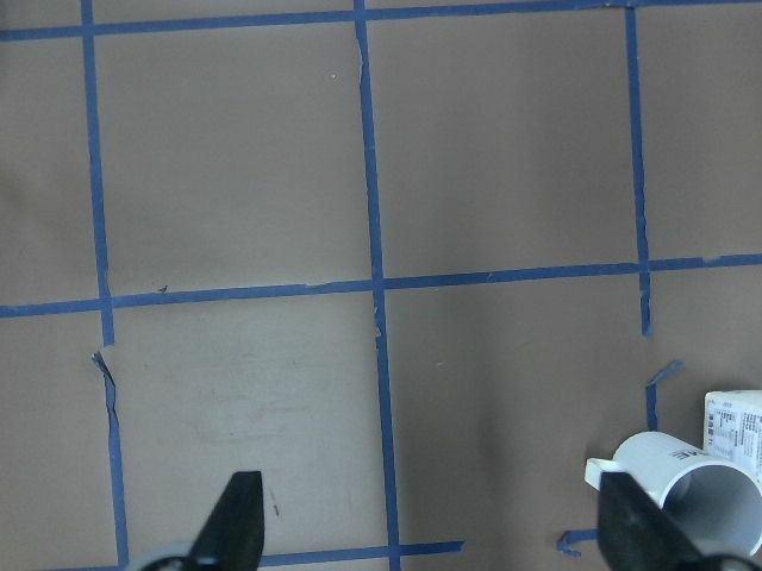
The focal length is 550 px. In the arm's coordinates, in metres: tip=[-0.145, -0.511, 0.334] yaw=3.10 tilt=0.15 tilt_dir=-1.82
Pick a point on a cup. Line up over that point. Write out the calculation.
Cup: pixel (710, 496)
Going straight down, the gripper lands at: (390, 366)
Gap right in the image ≈ 0.265 m
Gap up in the image ≈ -0.111 m
Image right, in the arm's axes = (cos(yaw), sin(yaw)) = (cos(3.10), sin(3.10)) = (-0.999, 0.042)
Image up, in the arm's axes = (-sin(yaw), cos(yaw)) = (-0.042, -0.999)
Move = gap right * image right + gap up * image up = 0.265 * (-0.999, 0.042) + (-0.111) * (-0.042, -0.999) = (-0.260, 0.122) m
New position = tip + move = (-0.145, -0.511) + (-0.260, 0.122) = (-0.405, -0.389) m
Distance to move = sqrt((-0.260)^2 + 0.122^2) = 0.287 m
Already lined up (within 0.02 m)? 0.287 >= 0.02, so no
